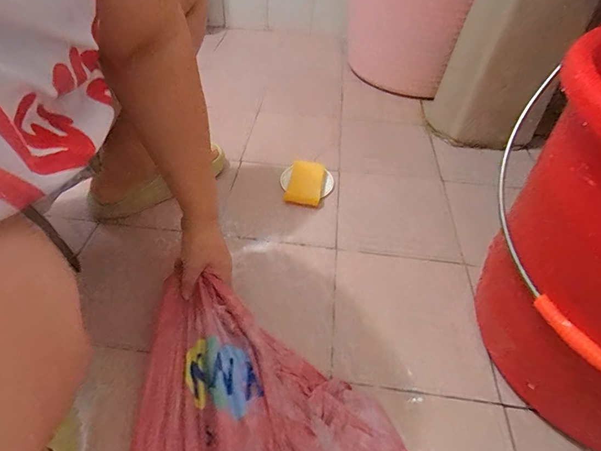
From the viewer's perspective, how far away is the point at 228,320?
453 millimetres

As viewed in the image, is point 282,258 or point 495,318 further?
point 282,258

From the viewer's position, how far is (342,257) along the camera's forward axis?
0.578 meters

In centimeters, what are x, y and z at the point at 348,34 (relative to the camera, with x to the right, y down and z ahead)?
(13.7, -55.1, 101.5)

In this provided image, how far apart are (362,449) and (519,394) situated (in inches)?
7.89

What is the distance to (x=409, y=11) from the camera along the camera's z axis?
86.8cm

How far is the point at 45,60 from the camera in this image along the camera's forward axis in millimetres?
186

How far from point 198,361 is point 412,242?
379mm

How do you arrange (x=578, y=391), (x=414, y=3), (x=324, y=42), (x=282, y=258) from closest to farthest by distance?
(x=578, y=391)
(x=282, y=258)
(x=414, y=3)
(x=324, y=42)

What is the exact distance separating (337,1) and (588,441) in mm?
1078

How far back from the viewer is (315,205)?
63.7cm

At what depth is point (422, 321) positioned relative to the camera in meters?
0.510

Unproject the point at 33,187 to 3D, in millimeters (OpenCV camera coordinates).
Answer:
(-136, -19, 176)

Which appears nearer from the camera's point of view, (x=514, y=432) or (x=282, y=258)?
(x=514, y=432)

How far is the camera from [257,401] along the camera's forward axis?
419 mm

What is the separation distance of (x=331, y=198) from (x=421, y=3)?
21.50 inches

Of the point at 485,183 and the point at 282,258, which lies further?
the point at 485,183

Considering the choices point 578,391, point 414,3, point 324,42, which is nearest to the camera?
point 578,391

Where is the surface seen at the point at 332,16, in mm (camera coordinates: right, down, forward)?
(92, -610, 1024)

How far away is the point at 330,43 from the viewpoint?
40.32 inches

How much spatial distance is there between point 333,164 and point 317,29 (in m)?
0.556

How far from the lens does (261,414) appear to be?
1.357 feet

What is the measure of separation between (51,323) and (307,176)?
532 millimetres
